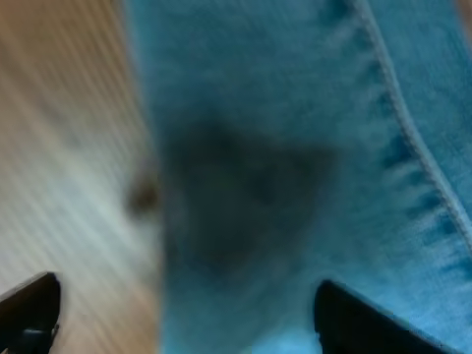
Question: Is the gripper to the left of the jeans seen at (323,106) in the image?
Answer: Yes

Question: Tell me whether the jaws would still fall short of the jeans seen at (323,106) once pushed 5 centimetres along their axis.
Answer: No

